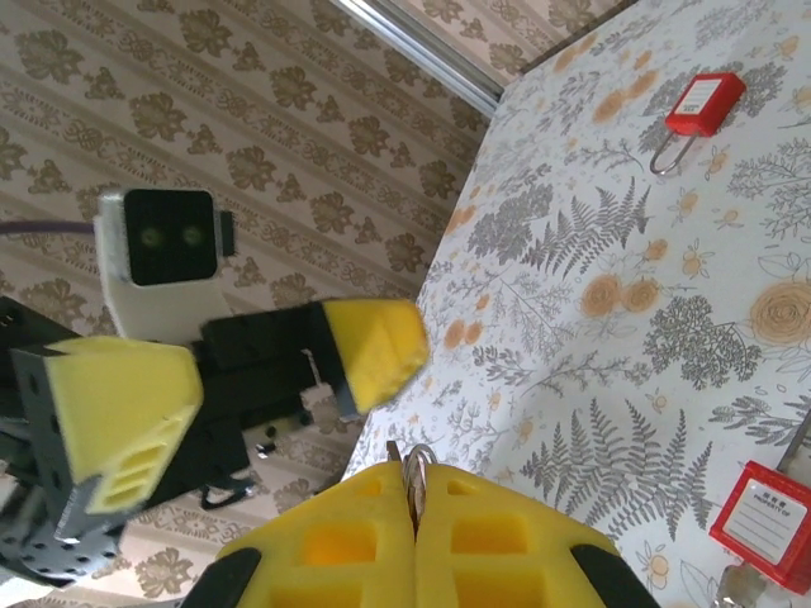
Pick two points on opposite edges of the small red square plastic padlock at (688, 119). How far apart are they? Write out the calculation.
Actual span: about 3.9 cm
Opposite edges: (673, 109), (711, 135)
Span in pixels = sqrt((711 - 673)^2 + (135 - 109)^2) = 46 px
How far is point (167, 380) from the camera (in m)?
0.129
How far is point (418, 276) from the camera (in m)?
0.836
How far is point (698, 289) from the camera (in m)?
0.342
